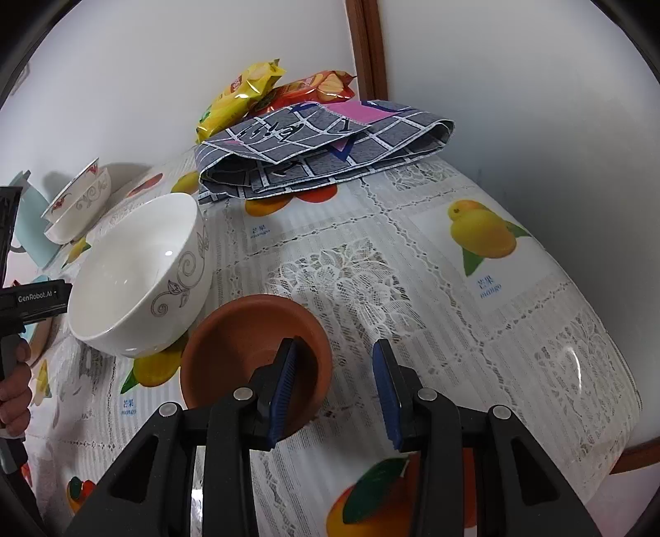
[INFO] point 504,390 camera depth: 0.097 m
[INFO] point 431,188 vs point 343,283 farther: Point 431,188
[INFO] point 537,373 camera range: 0.096 m
